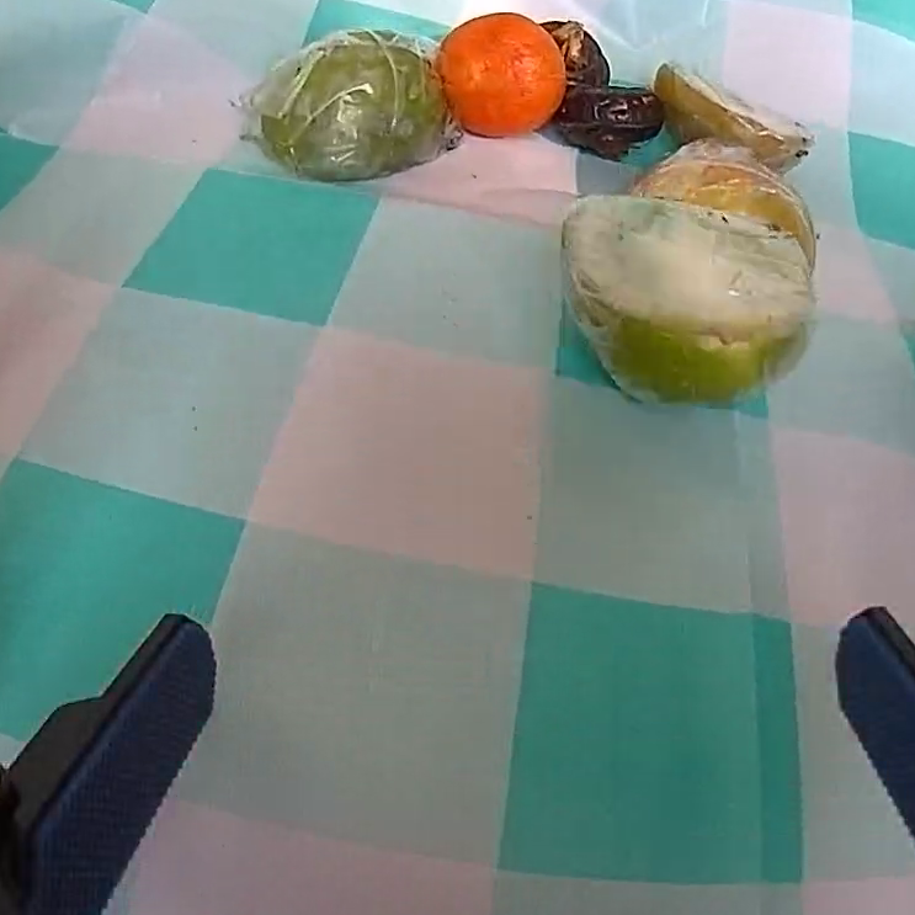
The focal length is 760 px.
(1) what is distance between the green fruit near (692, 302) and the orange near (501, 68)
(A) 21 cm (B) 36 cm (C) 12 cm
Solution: C
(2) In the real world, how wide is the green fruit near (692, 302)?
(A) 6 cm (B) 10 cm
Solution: A
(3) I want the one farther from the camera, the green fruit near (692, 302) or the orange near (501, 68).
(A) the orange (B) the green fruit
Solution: A
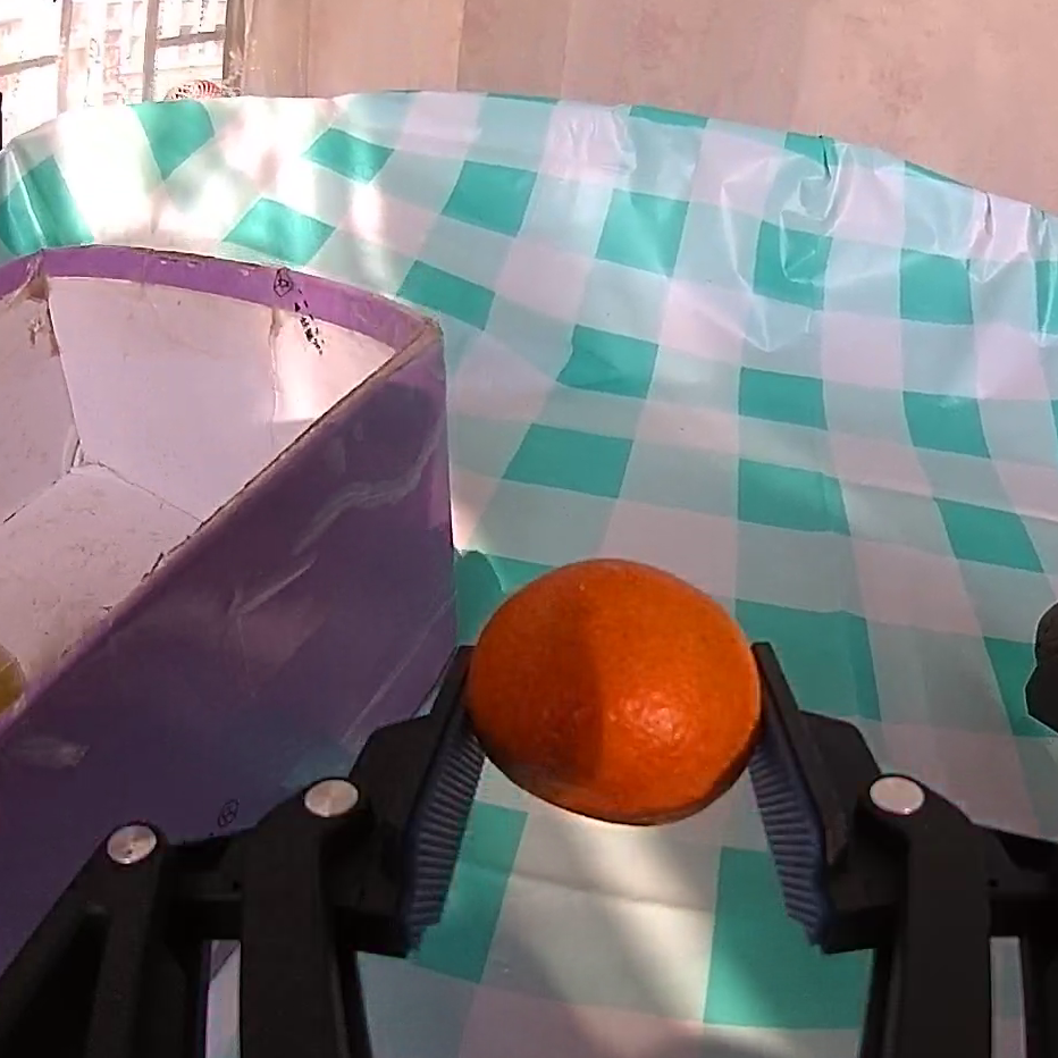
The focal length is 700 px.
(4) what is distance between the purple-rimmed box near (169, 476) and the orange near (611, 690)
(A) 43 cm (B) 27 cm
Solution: B
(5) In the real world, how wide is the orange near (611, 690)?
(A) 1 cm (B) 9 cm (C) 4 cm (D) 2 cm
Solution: C
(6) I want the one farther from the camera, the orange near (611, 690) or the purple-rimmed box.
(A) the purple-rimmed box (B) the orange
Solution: A
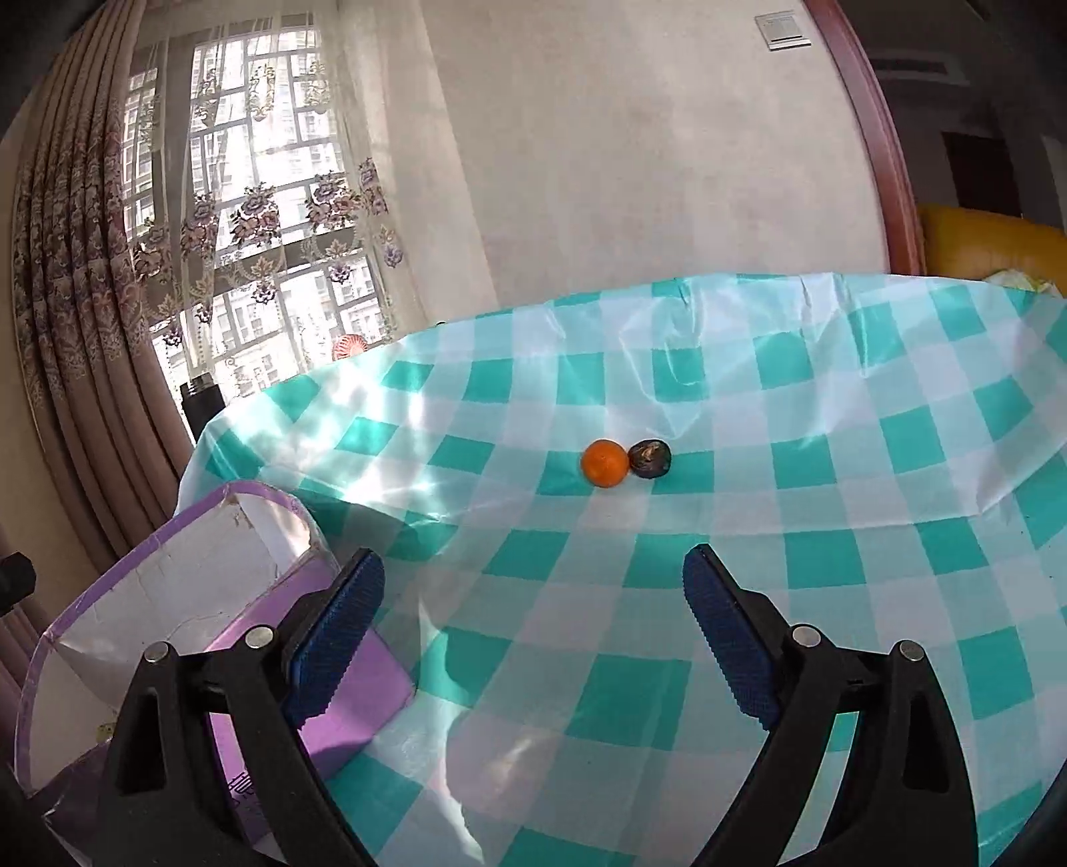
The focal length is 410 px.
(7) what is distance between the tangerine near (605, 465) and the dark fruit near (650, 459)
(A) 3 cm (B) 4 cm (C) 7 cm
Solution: B
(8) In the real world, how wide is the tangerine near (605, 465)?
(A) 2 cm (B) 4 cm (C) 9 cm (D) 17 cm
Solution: B
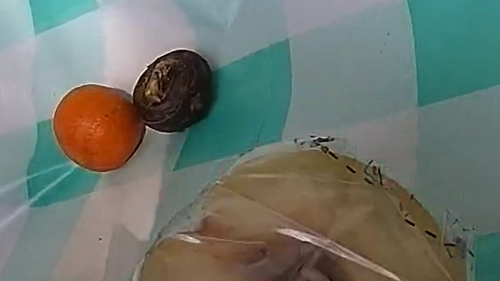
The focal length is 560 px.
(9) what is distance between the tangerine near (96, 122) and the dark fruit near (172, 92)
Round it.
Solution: 4 cm
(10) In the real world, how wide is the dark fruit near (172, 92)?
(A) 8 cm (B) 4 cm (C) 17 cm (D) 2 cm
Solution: B
